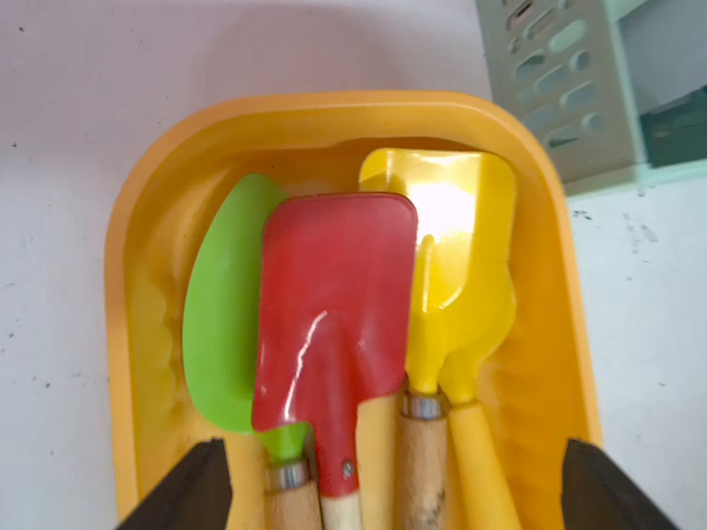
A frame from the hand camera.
### The yellow-orange storage box near (334, 109) is to the right of the end effector, true? Yes or no?
no

### How long is a straight line from the fingertips to the red shovel near (334, 299)?
~9.3 centimeters

### Along the approach direction, how far must the gripper still advance to reach the yellow-orange storage box near (334, 109)?
~10.2 centimeters

